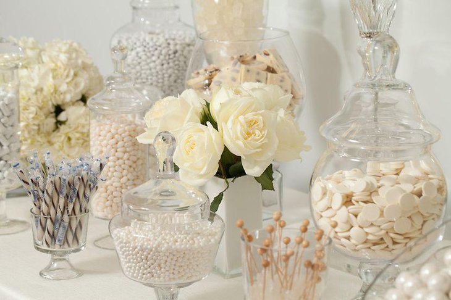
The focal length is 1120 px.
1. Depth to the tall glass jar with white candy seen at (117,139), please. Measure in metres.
1.758 metres
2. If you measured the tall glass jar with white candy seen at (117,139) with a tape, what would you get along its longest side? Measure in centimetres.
32.0 centimetres
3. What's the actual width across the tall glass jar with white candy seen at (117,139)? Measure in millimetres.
92 millimetres
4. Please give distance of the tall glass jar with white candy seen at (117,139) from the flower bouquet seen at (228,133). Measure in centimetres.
30.3 centimetres
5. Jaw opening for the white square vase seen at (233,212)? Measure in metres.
0.062 metres
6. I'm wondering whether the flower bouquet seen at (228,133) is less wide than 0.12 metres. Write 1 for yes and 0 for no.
0
